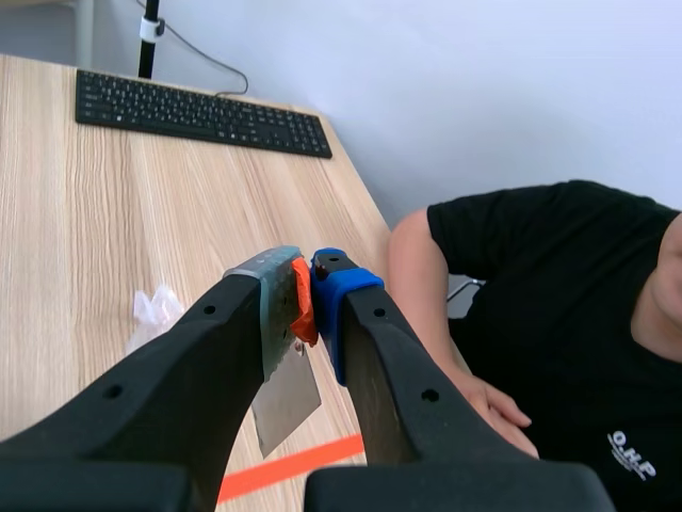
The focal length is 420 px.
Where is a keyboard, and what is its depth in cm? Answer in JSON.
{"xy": [204, 112], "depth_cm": 69.3}
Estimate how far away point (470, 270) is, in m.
0.628
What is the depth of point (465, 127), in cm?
80.1
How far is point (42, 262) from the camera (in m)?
0.434
